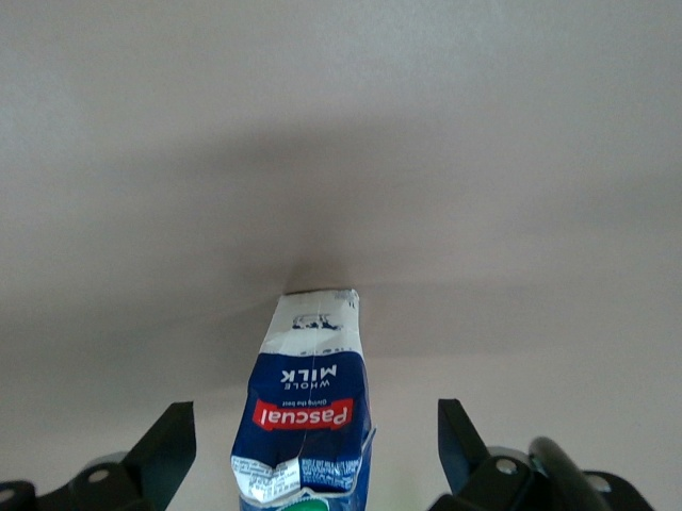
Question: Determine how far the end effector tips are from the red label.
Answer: Around 2.7 inches

